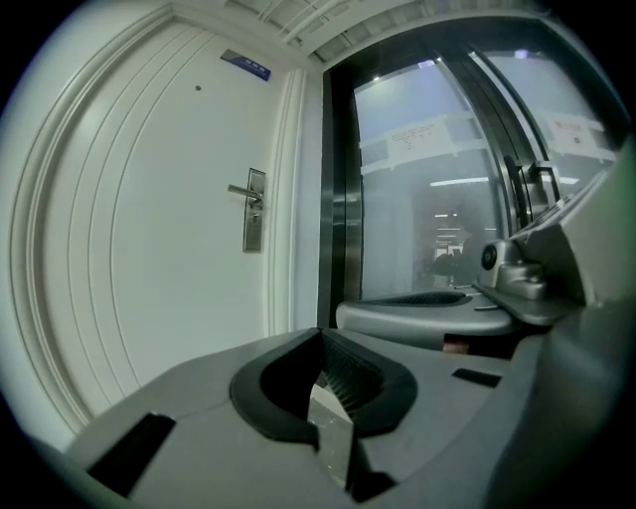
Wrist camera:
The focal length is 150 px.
<question>Where along the depth axis is the spot at (215, 333), counting from the camera in centimeters? A rough figure will do. Write numbers in words.</question>
<answer>Forty-two centimetres</answer>
<question>What's the distance from my viewpoint to the spot at (274, 280) in centimeters? A rough figure will do. Write numbers in words.</question>
<answer>Fifty-seven centimetres</answer>
<question>What's the z-distance of the spot at (229, 233) from the camera in centimeters? A rough figure will do. Write numbers in words.</question>
<answer>Forty-seven centimetres</answer>
<question>Using depth, how far is the spot at (215, 333) from the spot at (382, 166) in centimeters? A rough figure will do. Write numbers in words.</question>
<answer>One hundred three centimetres</answer>
<question>Quick one: depth of the spot at (206, 349) in centimeters? A rough figure will do. Write numbers in words.</question>
<answer>Thirty-nine centimetres</answer>
<question>the depth at the spot at (212, 269) in centimeters? A rough figure will do. Write numbers in words.</question>
<answer>Forty-three centimetres</answer>
